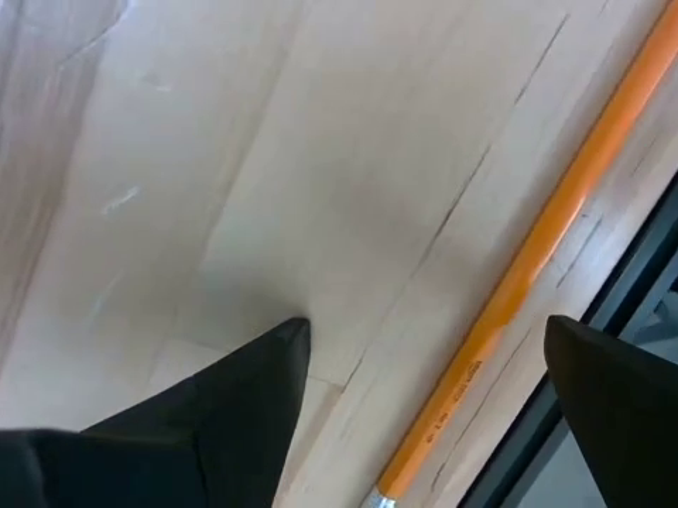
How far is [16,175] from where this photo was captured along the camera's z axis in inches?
2.92

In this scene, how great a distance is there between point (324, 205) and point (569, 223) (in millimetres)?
50

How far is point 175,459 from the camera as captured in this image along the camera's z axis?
0.056 meters

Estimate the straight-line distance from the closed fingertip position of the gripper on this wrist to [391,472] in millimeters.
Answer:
33

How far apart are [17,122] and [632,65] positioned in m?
0.102

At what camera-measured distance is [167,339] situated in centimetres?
8.8

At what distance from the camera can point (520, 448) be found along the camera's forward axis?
0.113 meters

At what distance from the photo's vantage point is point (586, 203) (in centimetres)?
8.9

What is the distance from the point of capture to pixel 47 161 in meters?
0.074

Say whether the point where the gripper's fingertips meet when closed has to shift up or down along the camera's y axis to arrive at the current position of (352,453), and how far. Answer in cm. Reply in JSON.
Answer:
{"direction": "down", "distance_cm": 2.6}

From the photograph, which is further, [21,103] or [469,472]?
[469,472]

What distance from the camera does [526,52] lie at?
76 millimetres

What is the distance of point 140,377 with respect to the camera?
0.298ft

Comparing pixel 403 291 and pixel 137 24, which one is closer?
pixel 137 24

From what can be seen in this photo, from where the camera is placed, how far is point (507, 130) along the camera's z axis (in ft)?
0.265

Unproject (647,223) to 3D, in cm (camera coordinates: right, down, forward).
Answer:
(6.7, -0.7, 9.3)

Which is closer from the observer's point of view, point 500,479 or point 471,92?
point 471,92

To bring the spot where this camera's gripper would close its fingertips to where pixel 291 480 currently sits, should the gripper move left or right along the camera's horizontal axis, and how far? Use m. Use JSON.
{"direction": "left", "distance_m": 0.031}

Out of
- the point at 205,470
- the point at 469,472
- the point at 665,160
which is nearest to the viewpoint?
the point at 205,470

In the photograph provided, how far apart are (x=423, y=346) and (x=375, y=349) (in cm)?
1.1

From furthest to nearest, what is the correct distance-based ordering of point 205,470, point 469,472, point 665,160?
point 469,472 → point 665,160 → point 205,470

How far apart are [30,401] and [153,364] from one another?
2.3 cm

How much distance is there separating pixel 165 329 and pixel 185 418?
0.028 m

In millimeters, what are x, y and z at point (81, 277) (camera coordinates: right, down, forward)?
(-44, 4, 82)

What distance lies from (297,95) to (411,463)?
8.6 cm

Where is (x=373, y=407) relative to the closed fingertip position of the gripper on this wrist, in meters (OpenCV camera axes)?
(-0.012, 0.014, -0.007)

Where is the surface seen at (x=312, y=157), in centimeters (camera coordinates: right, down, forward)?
(-0.4, -1.6, 7.9)
